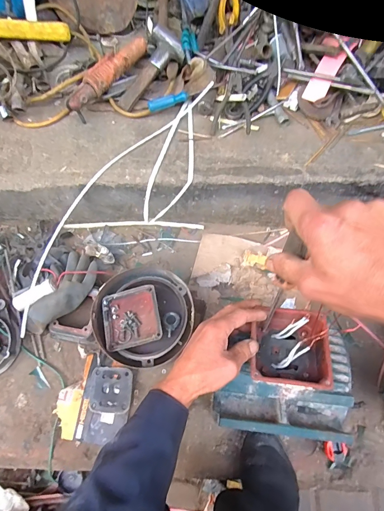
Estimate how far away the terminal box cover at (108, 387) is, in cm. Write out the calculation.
Edges: (84, 390), (132, 390)
Physical size across the line of sight ≈ 9.5 cm
Size in pixels = 132 − 84 = 48 px
Focal length ≈ 320 px
Depth = focal length × physical size / size in pixels = 320 × 9.5 / 48 = 63.3 cm
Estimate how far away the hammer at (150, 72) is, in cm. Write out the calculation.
Edges: (167, 28), (128, 111)
Physical size across the line of sight ≈ 20.4 cm
Size in pixels = √((167 − 128)² + (111 − 28)²) = 92 px
Depth = focal length × physical size / size in pixels = 320 × 20.4 / 92 = 71.0 cm
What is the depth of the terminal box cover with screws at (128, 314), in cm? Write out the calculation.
Edges: (123, 290), (134, 347)
Physical size across the line of sight ≈ 11.3 cm
Size in pixels = √((134 − 123)² + (347 − 290)²) = 58 px
Depth = focal length × physical size / size in pixels = 320 × 11.3 / 58 = 62.3 cm
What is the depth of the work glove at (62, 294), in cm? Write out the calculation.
Edges: (90, 258), (34, 334)
Physical size across the line of sight ≈ 20.0 cm
Size in pixels = √((90 − 34)² + (334 − 258)²) = 94 px
Depth = focal length × physical size / size in pixels = 320 × 20.0 / 94 = 68.1 cm
